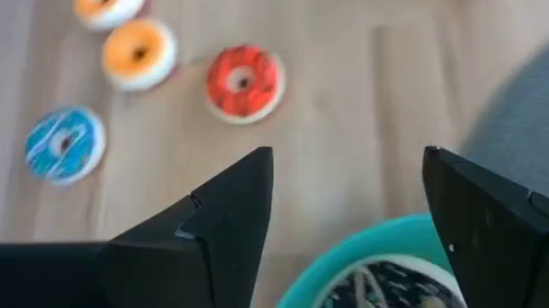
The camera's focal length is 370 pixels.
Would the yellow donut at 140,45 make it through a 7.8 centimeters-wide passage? Yep
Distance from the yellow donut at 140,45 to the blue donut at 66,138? Approximately 7.3 centimeters
